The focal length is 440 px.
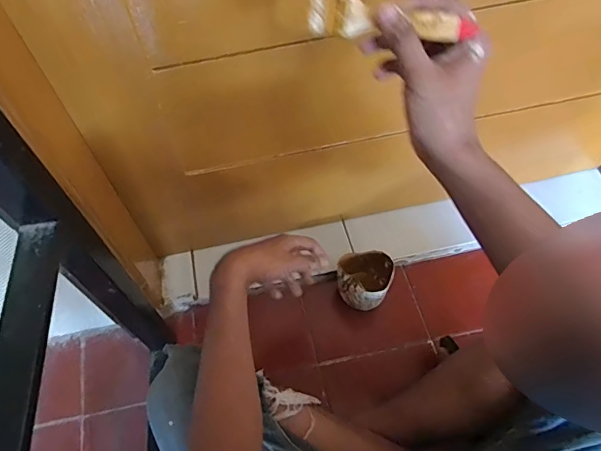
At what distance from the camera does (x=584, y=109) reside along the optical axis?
0.92 m

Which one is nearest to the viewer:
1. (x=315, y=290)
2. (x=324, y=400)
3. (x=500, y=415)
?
(x=500, y=415)

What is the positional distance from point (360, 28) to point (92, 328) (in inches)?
28.26

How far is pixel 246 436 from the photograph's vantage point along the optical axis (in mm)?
449

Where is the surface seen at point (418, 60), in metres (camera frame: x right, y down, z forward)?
(0.090, -0.126, 0.343)

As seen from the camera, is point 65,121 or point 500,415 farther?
point 500,415

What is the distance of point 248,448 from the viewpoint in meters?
0.45

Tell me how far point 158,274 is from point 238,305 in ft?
1.23

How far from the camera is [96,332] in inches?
31.32

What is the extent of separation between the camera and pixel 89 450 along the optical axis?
687mm

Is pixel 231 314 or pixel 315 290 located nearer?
pixel 231 314

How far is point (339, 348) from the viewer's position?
3.060ft

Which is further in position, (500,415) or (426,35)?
(500,415)

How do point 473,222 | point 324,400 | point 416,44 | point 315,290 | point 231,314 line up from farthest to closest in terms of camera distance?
point 315,290 > point 324,400 > point 231,314 > point 473,222 > point 416,44

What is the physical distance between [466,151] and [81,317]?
29.30 inches

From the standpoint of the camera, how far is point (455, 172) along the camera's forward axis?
377 mm

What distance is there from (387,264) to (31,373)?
0.58 m

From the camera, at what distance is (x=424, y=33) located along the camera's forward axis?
0.35m

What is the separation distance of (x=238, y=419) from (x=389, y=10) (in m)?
0.41

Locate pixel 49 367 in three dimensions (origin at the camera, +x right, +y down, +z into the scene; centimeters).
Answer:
(-43.8, 24.9, 72.9)

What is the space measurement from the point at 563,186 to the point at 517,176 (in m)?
0.12

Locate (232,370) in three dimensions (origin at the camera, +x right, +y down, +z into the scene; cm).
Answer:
(-7.3, 15.6, 46.2)

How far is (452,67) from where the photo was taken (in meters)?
0.35
